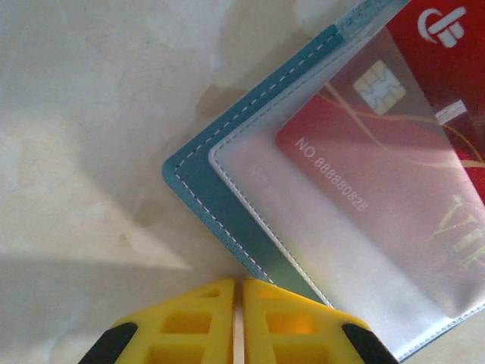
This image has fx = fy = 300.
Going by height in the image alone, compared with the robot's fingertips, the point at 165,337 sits lower.
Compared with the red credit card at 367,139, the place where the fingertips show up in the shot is lower.
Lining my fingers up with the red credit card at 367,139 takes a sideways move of 3.3 centimetres right.
